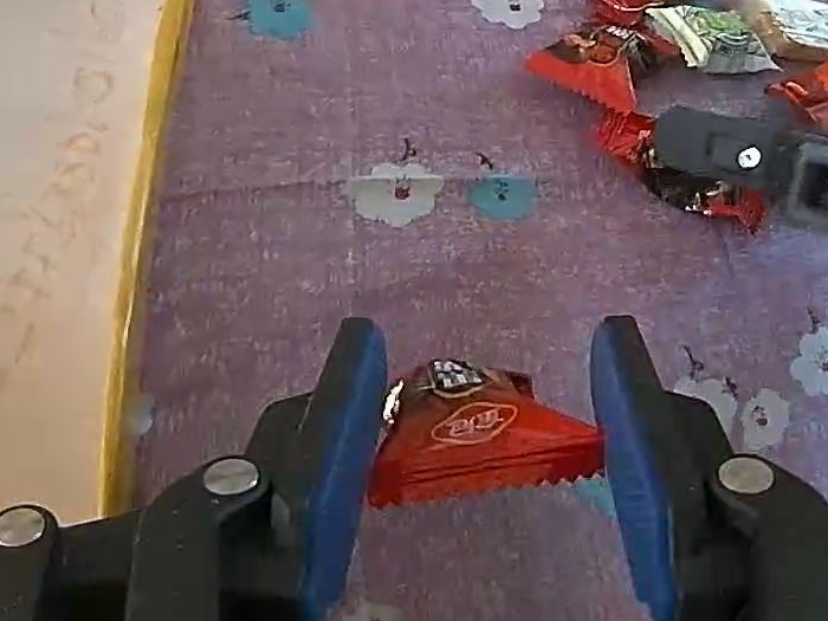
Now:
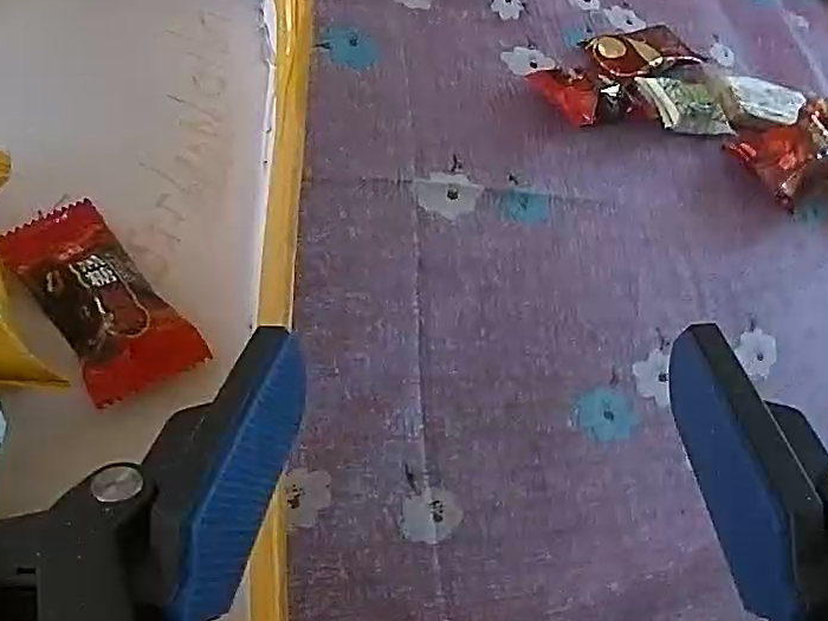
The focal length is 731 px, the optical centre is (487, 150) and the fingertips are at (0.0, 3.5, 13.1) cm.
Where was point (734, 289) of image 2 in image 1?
[787, 278]
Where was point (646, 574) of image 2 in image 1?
out of view
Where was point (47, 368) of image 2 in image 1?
out of view
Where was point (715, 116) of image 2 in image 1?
[751, 49]
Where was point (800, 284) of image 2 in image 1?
out of view
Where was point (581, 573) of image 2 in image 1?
out of view
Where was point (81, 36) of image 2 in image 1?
out of view
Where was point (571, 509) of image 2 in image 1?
[563, 618]
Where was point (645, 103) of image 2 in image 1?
[661, 40]
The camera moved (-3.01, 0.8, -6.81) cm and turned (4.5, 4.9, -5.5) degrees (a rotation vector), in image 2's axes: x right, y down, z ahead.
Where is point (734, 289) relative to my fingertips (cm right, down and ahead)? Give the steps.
Match in image 1: (787, 278)
Lens distortion: large, but it has little effect on this depth
Corrected for the turn = (787, 278) rotated by (-4.5, -4.9, 5.5) degrees = (705, 358)
Disparity in y = 358 - 289 = 69 px
Pixels from centre = 358 - 150 = 208 px
Depth = (focal length × move down - pixels from centre × move ahead) / disparity = (731 × 0.8 - 208 × (-6.81)) / 69 = (584.8 - (-1416.48)) / 69 = 2001.28 / 69 = 29.0 cm
Right of the camera ≈ 10.4 cm
Down from the camera ≈ 5.8 cm
Offset = (right, down, depth) - fingertips = (10.4, 5.8, 29.0) - (0.0, 3.5, 13.1) = (10.4, 2.3, 15.9) cm
If I closed now, would that point be between the fingertips? no
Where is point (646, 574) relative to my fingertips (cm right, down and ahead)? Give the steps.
Match in image 1: out of view, so can't triangulate
Depth ≈ 19.2 cm
Right of the camera ≈ 4.9 cm
Down from the camera ≈ 12.9 cm
Offset = (right, down, depth) - fingertips = (4.9, 12.9, 19.2) - (0.0, 3.5, 13.1) = (4.9, 9.4, 6.1) cm
If I closed now, would that point be between the fingertips? no
